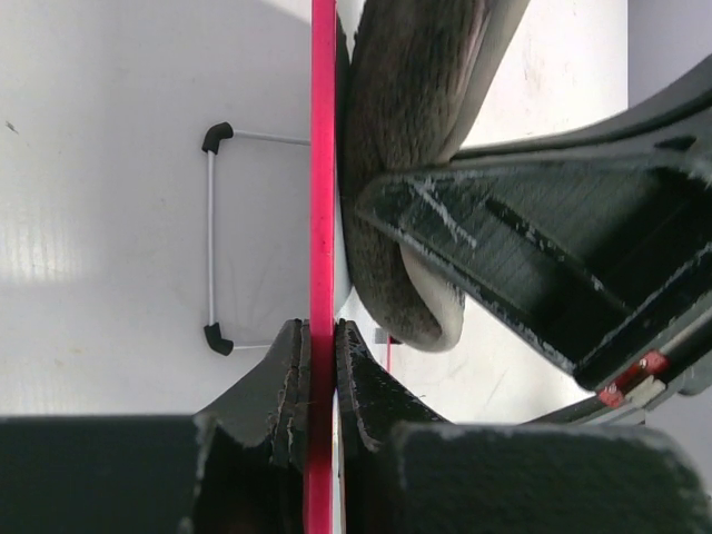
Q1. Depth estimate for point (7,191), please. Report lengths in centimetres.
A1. Roughly 24.8 cm.

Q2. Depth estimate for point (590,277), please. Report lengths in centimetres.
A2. Roughly 13.4 cm.

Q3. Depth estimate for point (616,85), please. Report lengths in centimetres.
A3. Roughly 67.4 cm.

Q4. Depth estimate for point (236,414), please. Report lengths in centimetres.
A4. Roughly 7.6 cm.

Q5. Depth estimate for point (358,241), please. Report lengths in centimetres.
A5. Roughly 14.8 cm.

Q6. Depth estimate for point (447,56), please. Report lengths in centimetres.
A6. Roughly 10.8 cm.

